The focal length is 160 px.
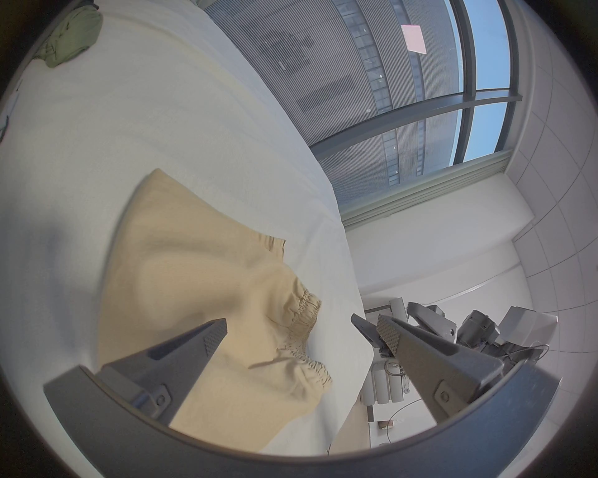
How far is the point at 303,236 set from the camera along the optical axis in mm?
395

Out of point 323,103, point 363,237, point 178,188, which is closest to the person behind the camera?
point 178,188

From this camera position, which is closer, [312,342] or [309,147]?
[312,342]

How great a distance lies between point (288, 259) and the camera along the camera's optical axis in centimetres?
29.4

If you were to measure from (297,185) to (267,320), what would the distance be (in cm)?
42.0

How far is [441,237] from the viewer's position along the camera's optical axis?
1.451 metres

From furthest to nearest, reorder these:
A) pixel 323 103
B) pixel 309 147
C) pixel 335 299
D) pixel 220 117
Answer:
1. pixel 309 147
2. pixel 323 103
3. pixel 335 299
4. pixel 220 117

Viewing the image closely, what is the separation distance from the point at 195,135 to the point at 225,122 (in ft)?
0.340

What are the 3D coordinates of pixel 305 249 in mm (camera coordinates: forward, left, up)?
(380, -12, -21)

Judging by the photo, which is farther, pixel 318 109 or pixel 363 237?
pixel 363 237

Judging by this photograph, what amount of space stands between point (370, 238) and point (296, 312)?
182.1 cm

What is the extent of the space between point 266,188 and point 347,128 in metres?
1.238

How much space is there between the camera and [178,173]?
143 millimetres

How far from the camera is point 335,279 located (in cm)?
52.1

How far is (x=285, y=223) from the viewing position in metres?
0.334

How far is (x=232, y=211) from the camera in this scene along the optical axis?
0.205 m

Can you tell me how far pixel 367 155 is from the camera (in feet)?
4.111

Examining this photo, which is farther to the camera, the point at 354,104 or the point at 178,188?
the point at 354,104

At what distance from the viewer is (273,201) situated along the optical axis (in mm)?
319

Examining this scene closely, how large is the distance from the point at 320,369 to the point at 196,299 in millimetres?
174

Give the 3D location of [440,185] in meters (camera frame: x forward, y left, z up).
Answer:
(1.401, -1.575, 0.613)

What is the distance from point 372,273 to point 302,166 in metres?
1.480

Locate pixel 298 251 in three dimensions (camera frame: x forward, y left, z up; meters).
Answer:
(0.343, 0.004, -0.025)
